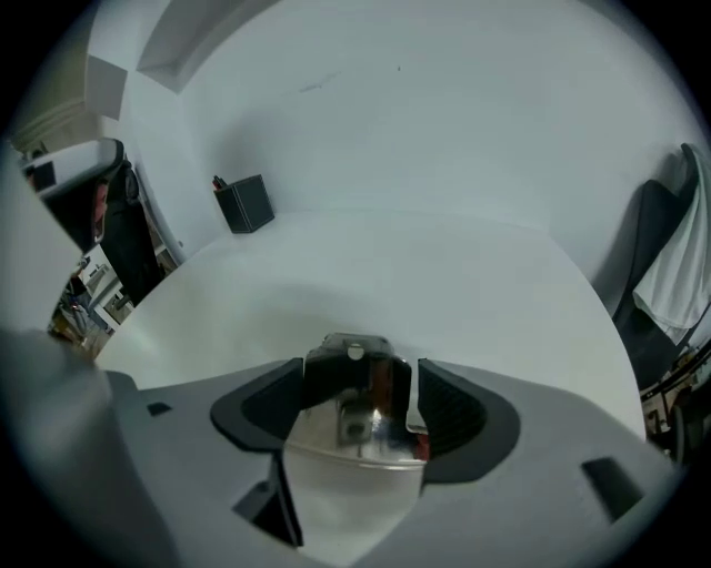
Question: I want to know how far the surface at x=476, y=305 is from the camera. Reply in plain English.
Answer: Its depth is about 16.4 centimeters.

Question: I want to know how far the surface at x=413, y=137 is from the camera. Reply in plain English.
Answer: Its depth is about 24.6 centimeters.

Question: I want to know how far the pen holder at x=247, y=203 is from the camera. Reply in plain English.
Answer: Its depth is about 31.7 centimeters.

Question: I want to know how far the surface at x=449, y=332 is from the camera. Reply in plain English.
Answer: Its depth is about 14.8 centimeters.

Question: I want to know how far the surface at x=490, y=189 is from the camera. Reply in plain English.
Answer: Its depth is about 25.5 centimeters.

